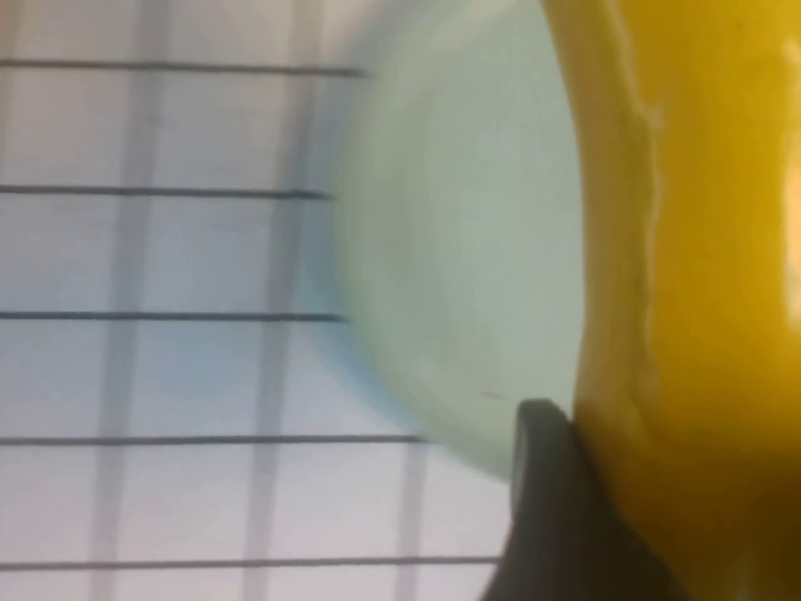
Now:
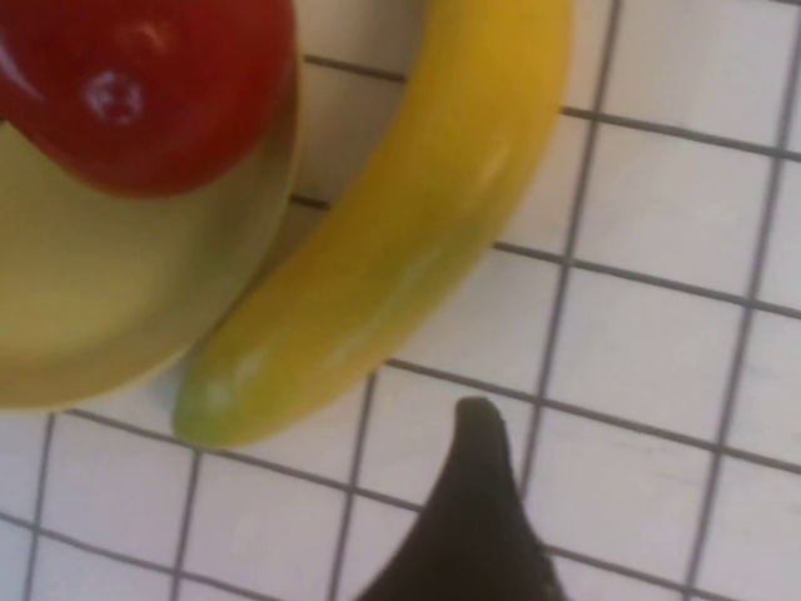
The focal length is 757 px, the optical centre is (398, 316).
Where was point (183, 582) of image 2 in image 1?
out of view
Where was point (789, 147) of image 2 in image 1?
out of view
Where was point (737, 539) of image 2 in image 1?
[156, 289]
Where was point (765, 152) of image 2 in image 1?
out of view
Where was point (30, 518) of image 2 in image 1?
out of view
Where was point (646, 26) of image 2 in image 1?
out of view
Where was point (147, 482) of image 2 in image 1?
out of view
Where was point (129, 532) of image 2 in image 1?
out of view
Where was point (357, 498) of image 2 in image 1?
out of view
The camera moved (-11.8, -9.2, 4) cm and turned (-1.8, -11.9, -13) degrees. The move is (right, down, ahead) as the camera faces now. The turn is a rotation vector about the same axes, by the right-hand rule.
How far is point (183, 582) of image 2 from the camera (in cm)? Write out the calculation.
Same point in image 1: out of view, so can't triangulate
Depth by eye ≈ 25.3 cm
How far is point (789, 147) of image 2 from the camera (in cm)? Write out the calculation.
Same point in image 1: out of view, so can't triangulate
Depth by eye ≈ 21.4 cm
